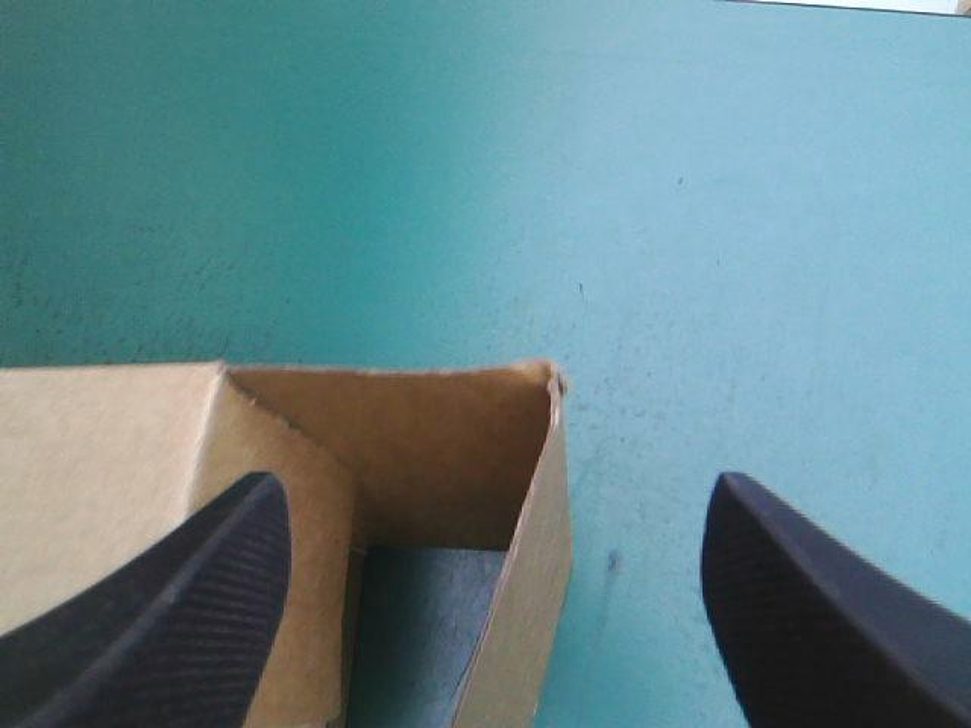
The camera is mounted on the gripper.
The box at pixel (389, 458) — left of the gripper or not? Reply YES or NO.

YES

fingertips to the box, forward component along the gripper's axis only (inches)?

around 6.0 inches

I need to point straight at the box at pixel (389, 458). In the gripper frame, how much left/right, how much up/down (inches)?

1.5 inches left, then 3.0 inches down

